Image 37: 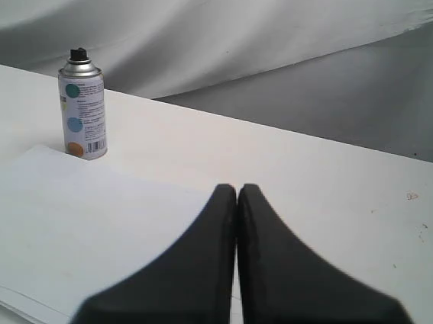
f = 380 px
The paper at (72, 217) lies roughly 14.8 inches from the fingertips.
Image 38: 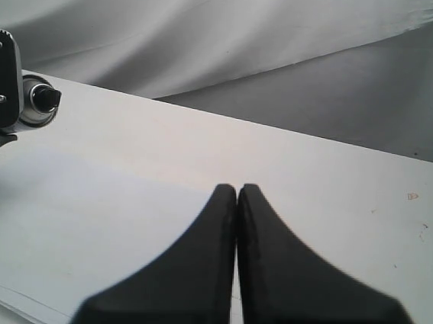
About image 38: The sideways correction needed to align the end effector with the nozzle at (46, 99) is 7.4 inches left.
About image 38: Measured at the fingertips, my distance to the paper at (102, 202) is 15.3 inches.
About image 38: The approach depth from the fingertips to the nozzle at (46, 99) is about 10.9 inches.
